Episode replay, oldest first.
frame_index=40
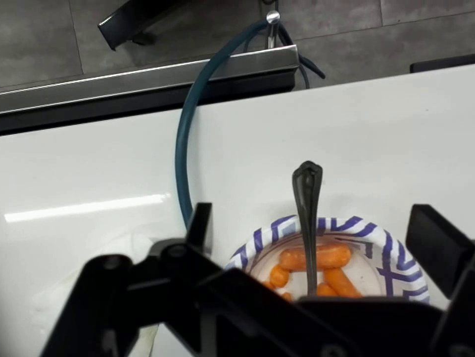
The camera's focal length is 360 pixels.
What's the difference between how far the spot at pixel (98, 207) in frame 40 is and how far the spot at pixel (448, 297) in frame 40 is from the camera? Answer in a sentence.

The front-to-back separation from the spot at pixel (448, 297) in frame 40 back to the spot at pixel (98, 207) in frame 40 is 150 mm.

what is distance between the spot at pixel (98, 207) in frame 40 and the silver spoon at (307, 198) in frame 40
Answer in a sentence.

Measured point to point, the spot at pixel (98, 207) in frame 40 and the silver spoon at (307, 198) in frame 40 are 164 mm apart.

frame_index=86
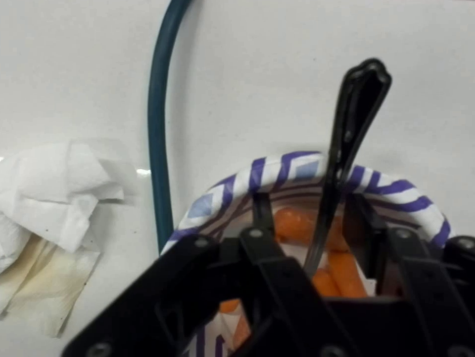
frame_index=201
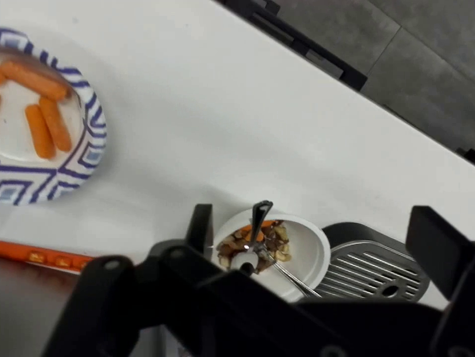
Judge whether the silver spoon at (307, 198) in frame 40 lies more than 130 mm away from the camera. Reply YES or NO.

YES

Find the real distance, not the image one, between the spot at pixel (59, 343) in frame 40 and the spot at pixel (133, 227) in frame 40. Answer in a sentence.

The actual distance between the spot at pixel (59, 343) in frame 40 and the spot at pixel (133, 227) in frame 40 is close to 206 mm.

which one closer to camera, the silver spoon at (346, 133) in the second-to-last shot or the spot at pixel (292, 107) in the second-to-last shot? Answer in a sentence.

Of the silver spoon at (346, 133) in the second-to-last shot and the spot at pixel (292, 107) in the second-to-last shot, the lower depth value goes to the silver spoon at (346, 133) in the second-to-last shot.

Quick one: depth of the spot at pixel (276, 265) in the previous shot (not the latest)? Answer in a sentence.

Measured from the camera, the spot at pixel (276, 265) in the previous shot (not the latest) is 100 mm away.

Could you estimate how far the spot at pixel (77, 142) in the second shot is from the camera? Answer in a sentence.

The camera's distance to the spot at pixel (77, 142) in the second shot comes out to 182 mm.

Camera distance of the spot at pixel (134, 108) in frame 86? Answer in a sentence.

The z-distance from the camera to the spot at pixel (134, 108) in frame 86 is 194 mm.

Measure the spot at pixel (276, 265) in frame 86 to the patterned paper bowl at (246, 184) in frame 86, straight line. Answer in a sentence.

The spot at pixel (276, 265) in frame 86 and the patterned paper bowl at (246, 184) in frame 86 are 61 mm apart.

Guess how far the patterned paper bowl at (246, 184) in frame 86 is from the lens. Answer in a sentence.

The camera is separated from the patterned paper bowl at (246, 184) in frame 86 by 157 mm.

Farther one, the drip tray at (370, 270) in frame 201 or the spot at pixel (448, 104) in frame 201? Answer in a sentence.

From the camera's viewpoint, the farther of the drip tray at (370, 270) in frame 201 and the spot at pixel (448, 104) in frame 201 is the spot at pixel (448, 104) in frame 201.

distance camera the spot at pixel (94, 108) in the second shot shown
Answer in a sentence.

The z-distance from the camera to the spot at pixel (94, 108) in the second shot shown is 196 mm.

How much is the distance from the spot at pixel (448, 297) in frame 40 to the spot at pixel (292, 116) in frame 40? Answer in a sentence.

Measured in 3D, the distance from the spot at pixel (448, 297) in frame 40 to the spot at pixel (292, 116) in frame 40 is 164 mm.

